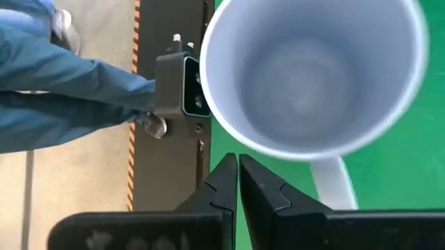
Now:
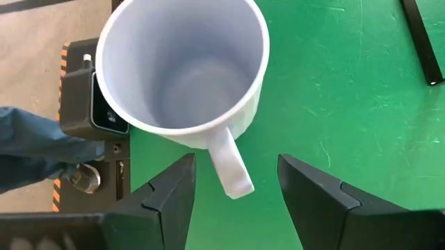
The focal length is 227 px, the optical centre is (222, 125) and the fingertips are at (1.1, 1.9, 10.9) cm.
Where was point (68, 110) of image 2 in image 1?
[162, 96]
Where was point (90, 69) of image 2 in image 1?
[183, 54]
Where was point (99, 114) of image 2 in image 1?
[188, 100]
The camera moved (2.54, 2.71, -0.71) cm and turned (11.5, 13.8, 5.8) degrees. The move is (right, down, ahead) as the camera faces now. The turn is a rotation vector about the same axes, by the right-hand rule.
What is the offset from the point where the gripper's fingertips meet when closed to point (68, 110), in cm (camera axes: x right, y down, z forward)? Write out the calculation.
In image 1: (162, 96)
Lens distortion: small
Corrected for the turn = (162, 96) rotated by (-11.5, -13.8, -5.8) degrees = (98, 151)
Parallax in y = 151 − 110 = 41 px
Pixels from centre = 151 − 125 = 26 px
Depth = (focal length × move down − pixels from centre × move ahead) ÷ parallax = (227 × 2.71 − 26 × (-0.71)) ÷ 41 = (615.17 − (-18.46)) ÷ 41 = 633.63 ÷ 41 = 15.5 cm
Right of the camera = (x − centre x) × depth ÷ focal length = (68 − 222) × 15.5 ÷ 227 = -10.5 cm
Down from the camera = (y − centre y) × depth ÷ focal length = (110 − 125) × 15.5 ÷ 227 = -1.0 cm
From the fingertips = (right, down, depth) − fingertips = (-10.5, -1.0, 15.5) − (1.1, 1.9, 10.9) = (-11.6, -2.9, 4.6) cm
Between the fingers? no
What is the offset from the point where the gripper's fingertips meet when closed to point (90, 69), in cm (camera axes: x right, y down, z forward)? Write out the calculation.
In image 1: (183, 54)
Lens distortion: small
Corrected for the turn = (183, 54) rotated by (-11.5, -13.8, -5.8) degrees = (121, 106)
Parallax in y = 106 − 69 = 37 px
Pixels from centre = 106 − 125 = -19 px
Depth = (focal length × move down − pixels from centre × move ahead) ÷ parallax = (227 × 2.71 − (-19) × (-0.71)) ÷ 37 = (615.17 − 13.49) ÷ 37 = 601.68 ÷ 37 = 16.3 cm
Right of the camera = (x − centre x) × depth ÷ focal length = (90 − 222) × 16.3 ÷ 227 = -9.5 cm
Down from the camera = (y − centre y) × depth ÷ focal length = (69 − 125) × 16.3 ÷ 227 = -4.0 cm
From the fingertips = (right, down, depth) − fingertips = (-9.5, -4.0, 16.3) − (1.1, 1.9, 10.9) = (-10.6, -5.9, 5.4) cm
Between the fingers? no
